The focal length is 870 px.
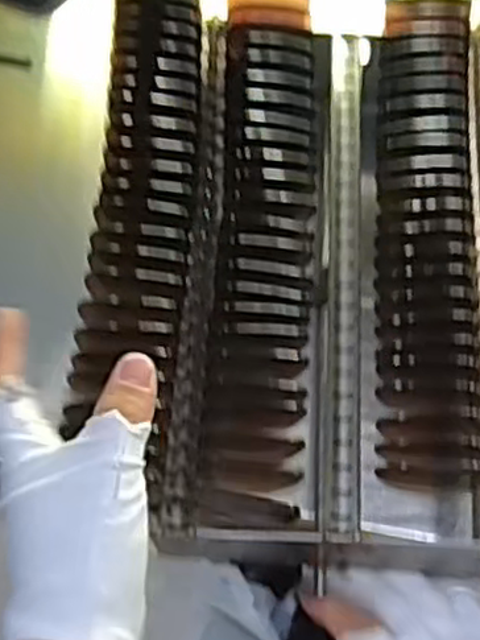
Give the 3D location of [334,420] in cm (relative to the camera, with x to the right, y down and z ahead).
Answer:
(4.5, 4.9, 41.5)

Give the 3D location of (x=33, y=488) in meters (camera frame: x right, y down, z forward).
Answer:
(-0.079, 0.065, 0.328)

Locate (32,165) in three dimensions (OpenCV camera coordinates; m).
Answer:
(-0.200, -0.144, 0.877)

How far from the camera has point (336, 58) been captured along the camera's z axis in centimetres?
52.9

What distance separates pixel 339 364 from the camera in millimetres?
429

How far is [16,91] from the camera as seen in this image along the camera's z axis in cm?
85.0

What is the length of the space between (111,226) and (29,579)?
194mm

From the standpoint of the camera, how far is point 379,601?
41.4 centimetres

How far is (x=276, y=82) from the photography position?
0.48m

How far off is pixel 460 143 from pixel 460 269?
0.249 feet

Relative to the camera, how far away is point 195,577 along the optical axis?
17.15 inches

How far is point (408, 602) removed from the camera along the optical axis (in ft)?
1.36

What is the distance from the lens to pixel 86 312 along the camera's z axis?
40.5 centimetres

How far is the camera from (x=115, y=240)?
0.45 meters
